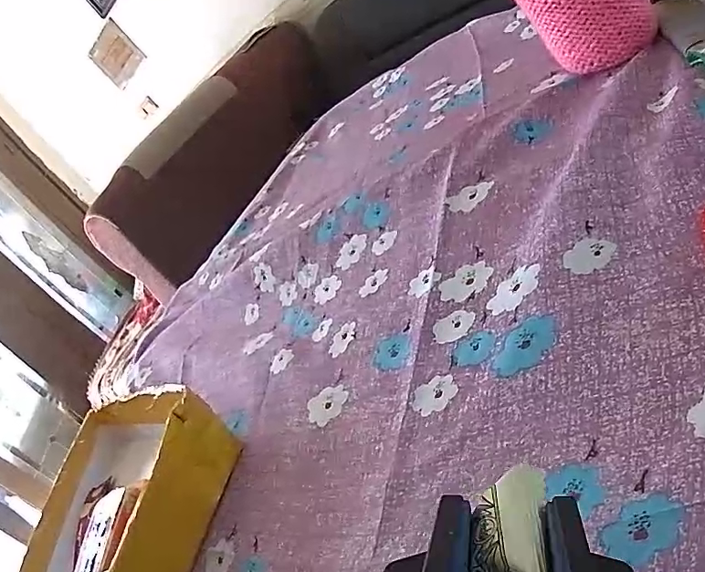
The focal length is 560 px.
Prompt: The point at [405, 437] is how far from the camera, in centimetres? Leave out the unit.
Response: 21.0

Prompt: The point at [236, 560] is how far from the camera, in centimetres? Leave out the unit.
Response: 23.7

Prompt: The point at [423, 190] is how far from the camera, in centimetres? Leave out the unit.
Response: 32.8

